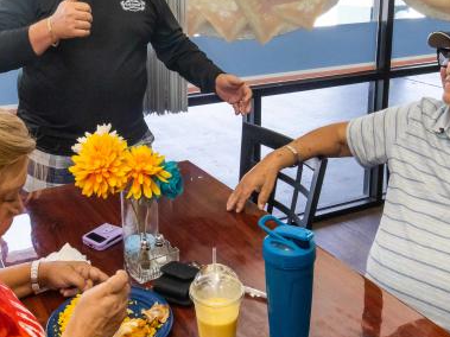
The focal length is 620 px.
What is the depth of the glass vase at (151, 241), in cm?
142.7
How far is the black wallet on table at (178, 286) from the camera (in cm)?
133.2
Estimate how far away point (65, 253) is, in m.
1.426
